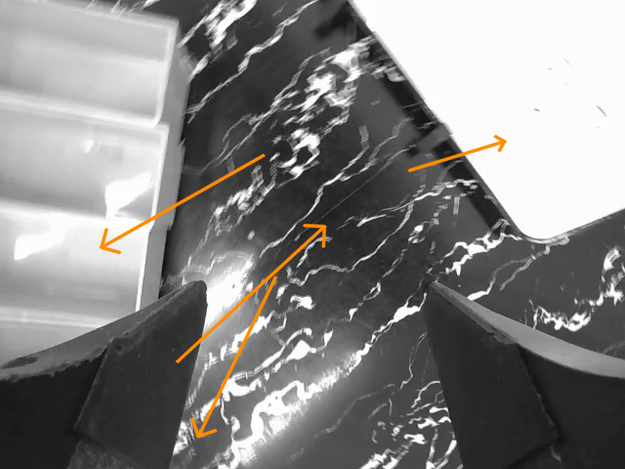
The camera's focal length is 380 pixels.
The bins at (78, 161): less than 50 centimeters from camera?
Yes

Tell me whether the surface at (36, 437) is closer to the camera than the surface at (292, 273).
Yes

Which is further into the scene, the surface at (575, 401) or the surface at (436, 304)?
The farther one is the surface at (436, 304).

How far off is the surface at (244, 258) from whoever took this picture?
I'd say 36.0 centimeters.

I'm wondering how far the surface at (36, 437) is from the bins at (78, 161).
Around 32.8 centimeters, point to point.

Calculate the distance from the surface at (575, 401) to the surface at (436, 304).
Estimated: 7.3 centimeters.

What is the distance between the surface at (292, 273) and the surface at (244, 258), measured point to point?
Looks like 4.7 centimeters.

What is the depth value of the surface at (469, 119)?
About 33.4 centimeters from the camera.

